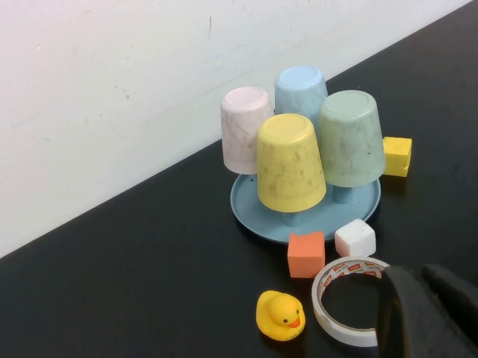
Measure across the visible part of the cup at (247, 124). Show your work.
Actual span: about 10.5 cm
Endpoints: (247, 86), (247, 174)
Apparent span = 174 - 86 = 88 px
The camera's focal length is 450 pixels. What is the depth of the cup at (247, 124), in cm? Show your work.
Distance = focal length * actual span / apparent span = 450 * 10.5 / 88 = 53.7 cm
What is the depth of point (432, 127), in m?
0.671
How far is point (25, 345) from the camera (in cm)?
47.6
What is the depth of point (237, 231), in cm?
56.3
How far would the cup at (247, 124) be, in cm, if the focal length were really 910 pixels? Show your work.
Distance = focal length * actual span / apparent span = 910 * 10.5 / 88 = 108.6 cm
